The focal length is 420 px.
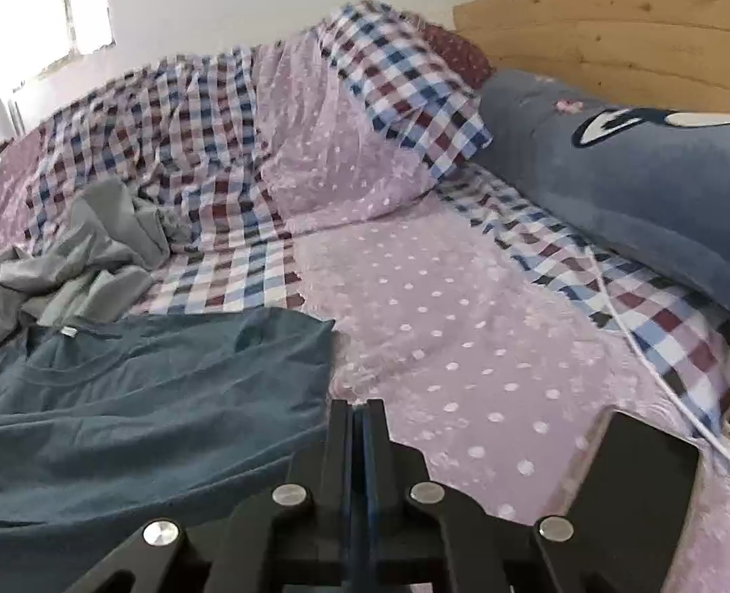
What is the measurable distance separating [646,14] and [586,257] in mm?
528

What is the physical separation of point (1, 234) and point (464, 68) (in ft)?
3.69

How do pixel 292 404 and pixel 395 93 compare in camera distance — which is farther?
pixel 395 93

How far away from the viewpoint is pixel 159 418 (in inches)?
11.95

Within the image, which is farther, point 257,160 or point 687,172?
point 257,160

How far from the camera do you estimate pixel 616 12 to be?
21.59 inches

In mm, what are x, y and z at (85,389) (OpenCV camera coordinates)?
(-288, 95, 352)

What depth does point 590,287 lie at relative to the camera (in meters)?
0.37

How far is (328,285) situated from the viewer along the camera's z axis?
18.56 inches

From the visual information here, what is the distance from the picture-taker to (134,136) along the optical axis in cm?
76.3

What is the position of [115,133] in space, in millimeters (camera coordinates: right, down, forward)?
(-545, -362, 748)

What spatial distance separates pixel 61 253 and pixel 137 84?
1.626 feet

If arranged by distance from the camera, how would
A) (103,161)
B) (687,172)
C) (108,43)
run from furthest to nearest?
(108,43) > (103,161) > (687,172)

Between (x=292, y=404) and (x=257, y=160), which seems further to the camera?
(x=257, y=160)

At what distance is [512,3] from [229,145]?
2.641 ft

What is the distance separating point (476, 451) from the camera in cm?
23.8

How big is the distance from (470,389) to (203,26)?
4.218 feet

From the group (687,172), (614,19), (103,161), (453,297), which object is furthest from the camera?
(103,161)

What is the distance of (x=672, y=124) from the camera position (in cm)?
33.8

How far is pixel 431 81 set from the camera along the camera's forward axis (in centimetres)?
58.9

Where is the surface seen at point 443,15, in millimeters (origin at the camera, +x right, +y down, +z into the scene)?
(267, -938, 1145)

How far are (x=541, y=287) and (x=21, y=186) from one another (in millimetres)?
1066

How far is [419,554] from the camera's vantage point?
6.6 cm
